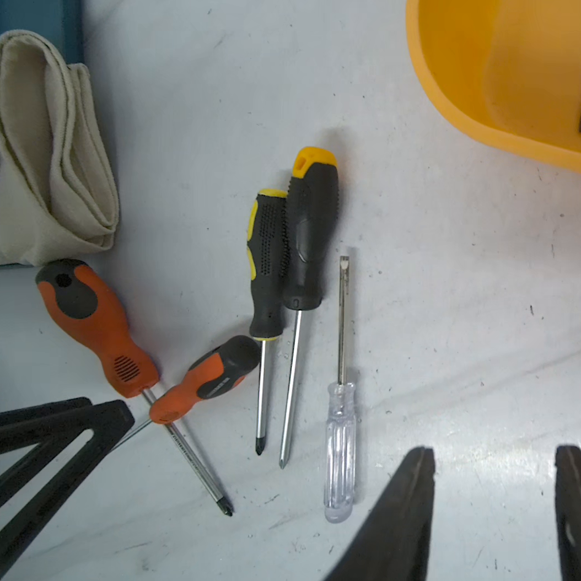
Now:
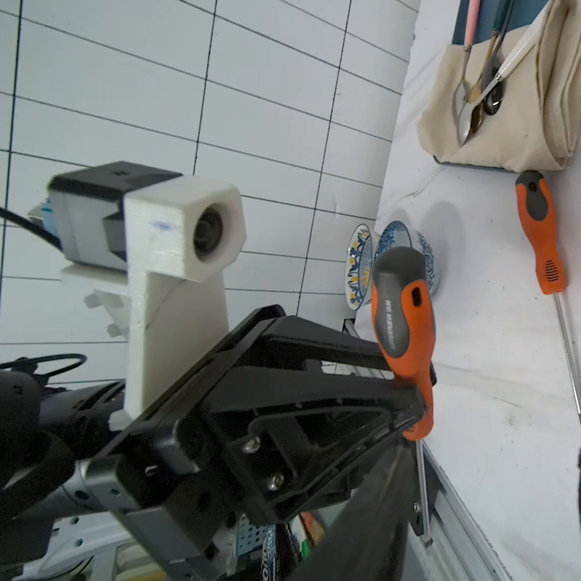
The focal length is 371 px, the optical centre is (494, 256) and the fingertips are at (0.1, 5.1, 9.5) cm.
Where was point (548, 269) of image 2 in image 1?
[121, 368]
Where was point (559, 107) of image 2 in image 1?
[62, 181]
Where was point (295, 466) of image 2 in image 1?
out of view
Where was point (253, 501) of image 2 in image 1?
out of view
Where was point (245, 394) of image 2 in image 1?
out of view
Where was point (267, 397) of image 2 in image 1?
out of view
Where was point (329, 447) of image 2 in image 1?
out of view
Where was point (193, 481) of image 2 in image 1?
out of view
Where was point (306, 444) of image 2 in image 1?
out of view
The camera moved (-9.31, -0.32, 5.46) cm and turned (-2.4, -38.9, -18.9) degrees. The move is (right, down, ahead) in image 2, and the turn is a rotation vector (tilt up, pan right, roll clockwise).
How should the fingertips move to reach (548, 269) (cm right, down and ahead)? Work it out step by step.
Same point in image 1: (121, 368)
Lens distortion: small
Without the rotation = (121, 368) rotated by (2.4, 38.9, 18.9) degrees = (443, 266)
Shift in x = 443 - 548 = -105 px
Pixels from centre = 443 - 494 = -51 px
Depth = (focal length * move right - pixels from centre * move ahead) / shift = (371 * (-9.31) - (-51) * 5.46) / (-105) = (-3454.01 - (-278.46)) / (-105) = -3175.55 / (-105) = 30.2 cm
Right of the camera = (x - centre x) * depth / focal length = (548 - 494) * 30.2 / 371 = 4.4 cm
Down from the camera = (y - centre y) * depth / focal length = (269 - 256) * 30.2 / 371 = 1.1 cm
From the fingertips = (right, down, depth) - fingertips = (4.4, 1.1, 30.2) - (0.1, 5.1, 9.5) = (4.3, -4.0, 20.7) cm
Is that point where the fingertips would close? no
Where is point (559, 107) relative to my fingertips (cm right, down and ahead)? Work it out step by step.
Same point in image 1: (62, 181)
Lens distortion: small
Without the rotation = (62, 181) rotated by (2.4, 38.9, 18.9) degrees = (451, 132)
Shift in x = 451 - 559 = -108 px
Pixels from centre = 451 - 494 = -43 px
Depth = (focal length * move right - pixels from centre * move ahead) / shift = (371 * (-9.31) - (-43) * 5.46) / (-108) = (-3454.01 - (-234.78)) / (-108) = -3219.23 / (-108) = 29.8 cm
Right of the camera ~ 5.2 cm
Down from the camera ~ -11.1 cm
From the fingertips = (right, down, depth) - fingertips = (5.2, -11.1, 29.8) - (0.1, 5.1, 9.5) = (5.1, -16.2, 20.3) cm
Is that point where the fingertips would close? no
